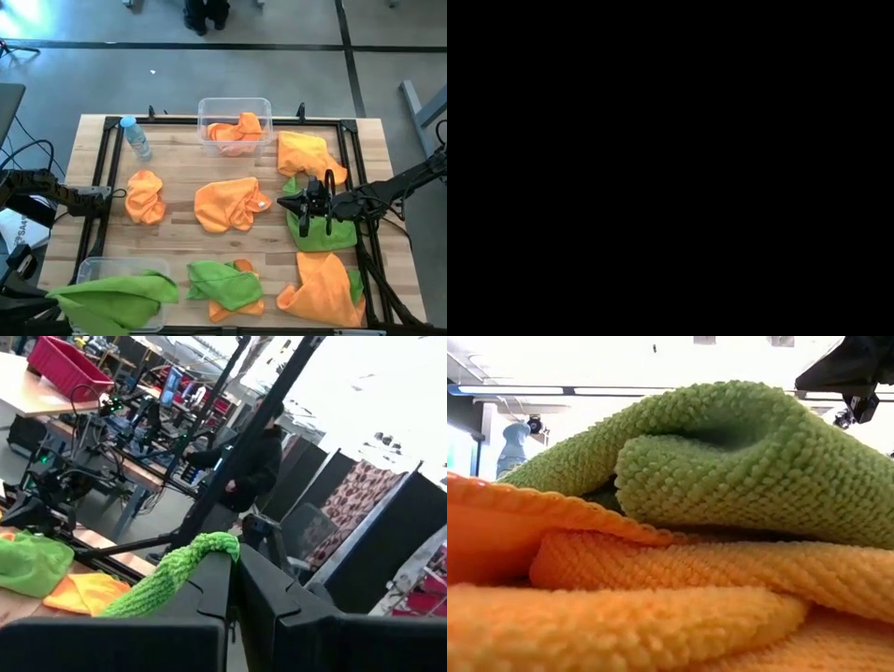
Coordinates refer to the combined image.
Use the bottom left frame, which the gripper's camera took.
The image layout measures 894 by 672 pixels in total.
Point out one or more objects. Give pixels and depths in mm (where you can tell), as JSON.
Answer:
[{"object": "person", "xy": [255, 467], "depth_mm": 2224}, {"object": "green towel", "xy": [178, 564]}]

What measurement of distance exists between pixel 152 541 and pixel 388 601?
2.110 metres

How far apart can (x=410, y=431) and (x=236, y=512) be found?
112.10 inches

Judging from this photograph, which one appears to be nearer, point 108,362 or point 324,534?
point 324,534

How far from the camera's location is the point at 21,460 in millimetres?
2966

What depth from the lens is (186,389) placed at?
13.785 feet

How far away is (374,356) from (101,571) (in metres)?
4.344

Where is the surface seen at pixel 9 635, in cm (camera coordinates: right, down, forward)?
(-2.4, 1.5, 3.2)

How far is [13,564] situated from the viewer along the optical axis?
663 mm

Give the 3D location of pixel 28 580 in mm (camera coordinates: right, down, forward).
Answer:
(-453, 178, 669)

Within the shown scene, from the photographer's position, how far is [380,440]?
13.272ft

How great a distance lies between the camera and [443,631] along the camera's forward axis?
0.120 ft

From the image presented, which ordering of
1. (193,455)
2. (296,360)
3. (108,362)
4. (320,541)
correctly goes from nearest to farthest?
1. (296,360)
2. (193,455)
3. (320,541)
4. (108,362)

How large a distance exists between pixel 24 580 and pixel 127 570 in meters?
0.308

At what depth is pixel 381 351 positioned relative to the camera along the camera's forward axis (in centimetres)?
384.0

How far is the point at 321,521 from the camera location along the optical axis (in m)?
3.041

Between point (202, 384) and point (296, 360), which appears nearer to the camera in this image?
point (296, 360)

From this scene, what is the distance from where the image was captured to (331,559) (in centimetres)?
274.7
